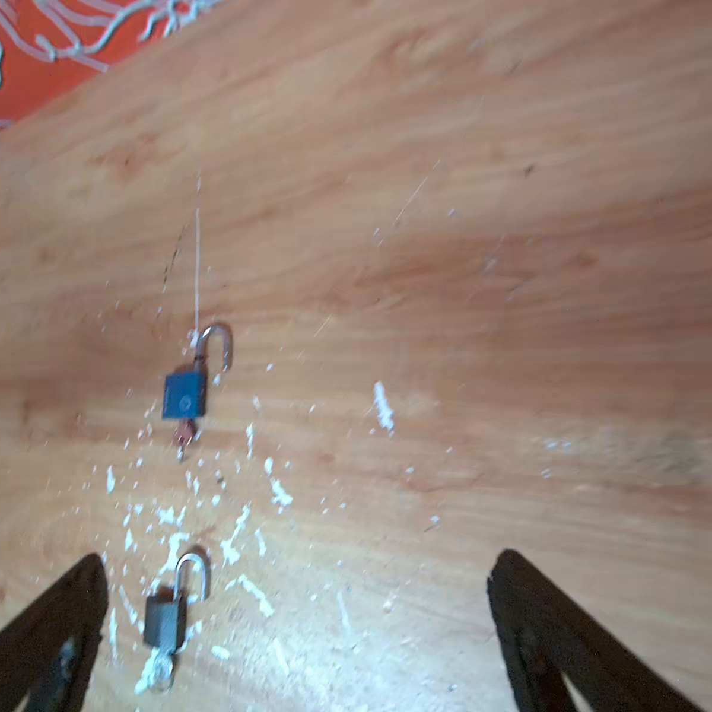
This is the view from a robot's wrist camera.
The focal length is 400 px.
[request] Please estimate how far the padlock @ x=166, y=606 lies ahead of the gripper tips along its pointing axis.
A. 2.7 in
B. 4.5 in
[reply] B
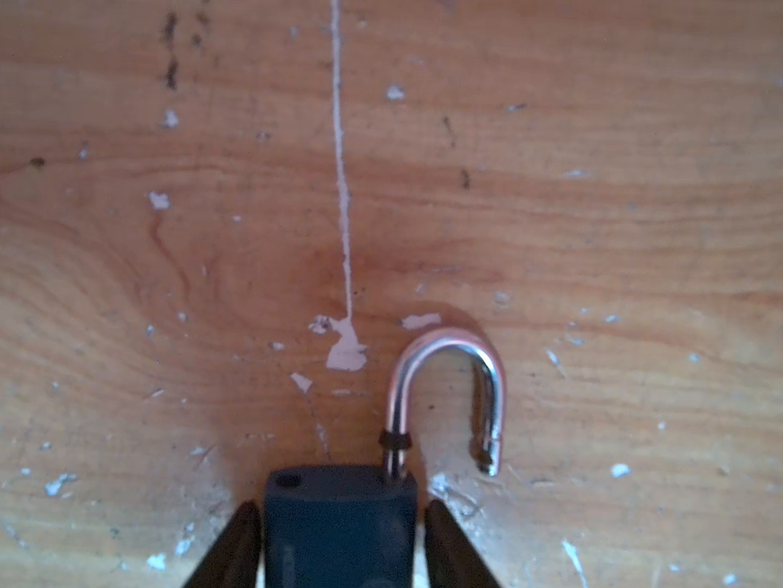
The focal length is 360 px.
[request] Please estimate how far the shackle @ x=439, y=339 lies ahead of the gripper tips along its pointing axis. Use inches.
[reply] 0.7 in
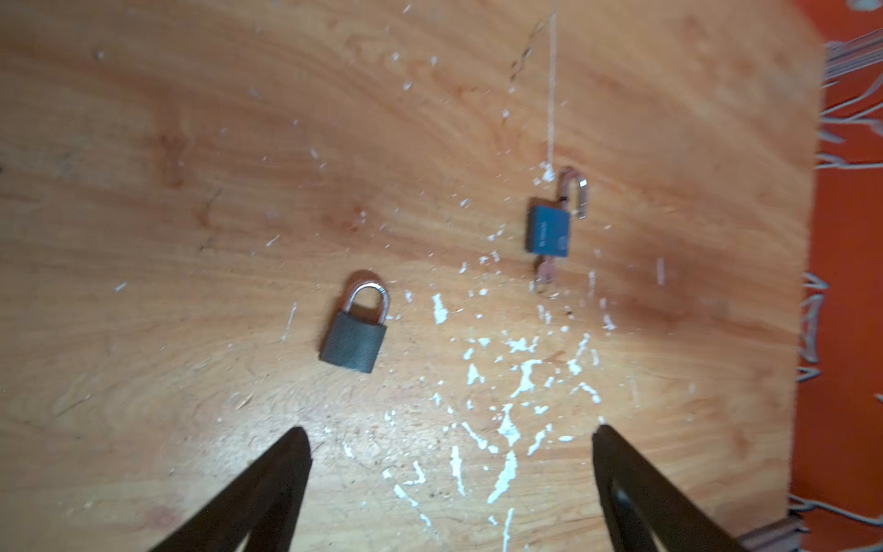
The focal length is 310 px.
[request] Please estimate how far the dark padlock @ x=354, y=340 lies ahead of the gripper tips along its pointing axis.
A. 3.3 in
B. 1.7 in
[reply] A
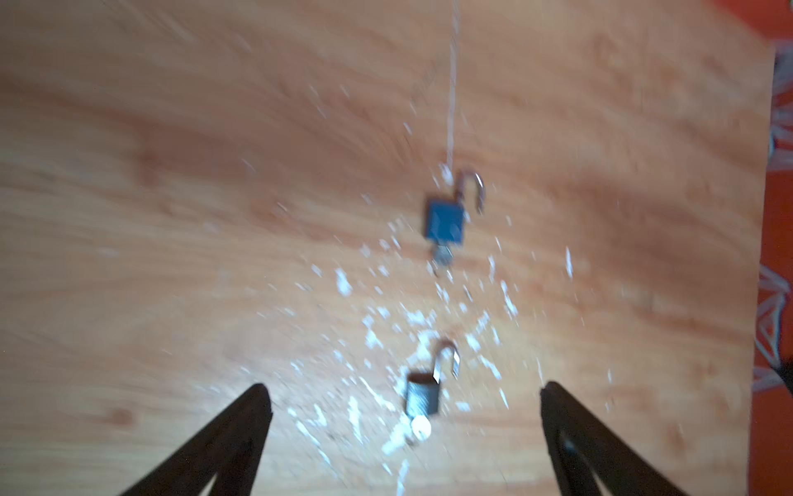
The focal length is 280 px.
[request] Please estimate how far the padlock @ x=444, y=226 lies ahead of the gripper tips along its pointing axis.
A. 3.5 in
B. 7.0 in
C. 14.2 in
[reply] B
